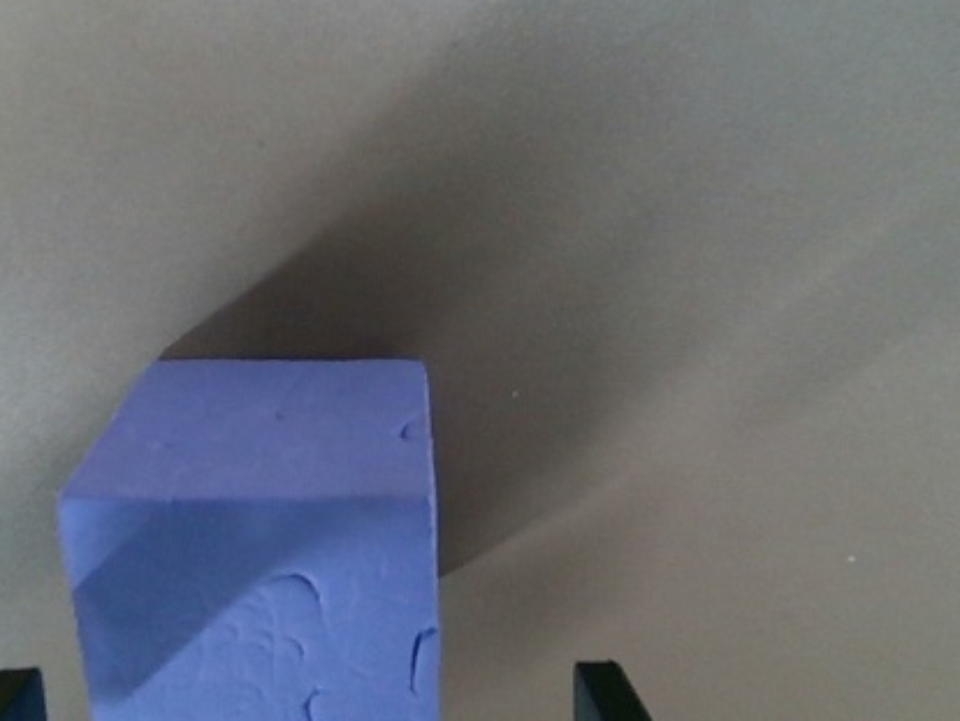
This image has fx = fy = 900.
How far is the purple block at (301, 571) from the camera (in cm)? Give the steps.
Actual size ≈ 6.1 cm
Endpoints: (68, 571), (434, 571)
Size in the image = 434 - 68 = 366 px
Distance from the camera = focal length × actual size / size in the image = 900 × 6.1 / 366 = 15.0 cm
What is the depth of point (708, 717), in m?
0.22
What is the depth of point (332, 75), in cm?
17.3
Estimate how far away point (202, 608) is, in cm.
15.2
